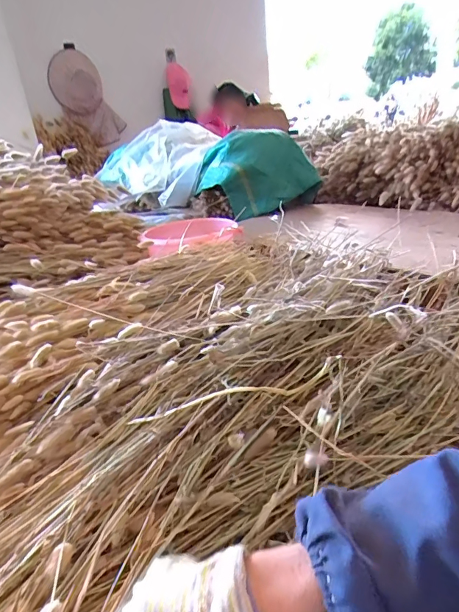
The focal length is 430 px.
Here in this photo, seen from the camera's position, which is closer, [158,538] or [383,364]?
[158,538]

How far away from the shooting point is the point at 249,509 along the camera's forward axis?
45.2cm

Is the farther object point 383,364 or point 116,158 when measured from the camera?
point 116,158

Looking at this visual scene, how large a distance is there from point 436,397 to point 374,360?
10.4cm

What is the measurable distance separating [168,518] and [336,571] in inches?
6.76

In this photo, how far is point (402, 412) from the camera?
55.0 cm

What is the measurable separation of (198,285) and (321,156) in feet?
3.905

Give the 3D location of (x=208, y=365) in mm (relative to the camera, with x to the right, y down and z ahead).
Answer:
(-26, 74, 533)

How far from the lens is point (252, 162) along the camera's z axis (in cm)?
130.0

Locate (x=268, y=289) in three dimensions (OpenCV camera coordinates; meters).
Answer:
(0.068, -0.029, 0.745)

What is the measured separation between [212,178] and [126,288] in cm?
78.8

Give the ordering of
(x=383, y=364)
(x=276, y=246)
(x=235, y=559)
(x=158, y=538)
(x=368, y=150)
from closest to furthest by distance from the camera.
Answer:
(x=235, y=559) → (x=158, y=538) → (x=383, y=364) → (x=276, y=246) → (x=368, y=150)

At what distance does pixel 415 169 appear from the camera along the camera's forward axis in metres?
1.407

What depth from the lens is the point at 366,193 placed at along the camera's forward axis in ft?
5.258

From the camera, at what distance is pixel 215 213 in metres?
1.453

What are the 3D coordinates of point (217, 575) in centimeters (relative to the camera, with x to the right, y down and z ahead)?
(-0.9, 19.7, 31.4)

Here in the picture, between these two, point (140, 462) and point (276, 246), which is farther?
point (276, 246)

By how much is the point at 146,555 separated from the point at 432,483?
24.9cm

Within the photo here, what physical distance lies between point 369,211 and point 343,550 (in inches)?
46.32

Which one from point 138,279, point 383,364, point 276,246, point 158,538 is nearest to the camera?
point 158,538

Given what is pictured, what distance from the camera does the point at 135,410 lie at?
0.507m

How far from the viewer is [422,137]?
144.3 centimetres

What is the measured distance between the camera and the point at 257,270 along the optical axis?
81.3 cm
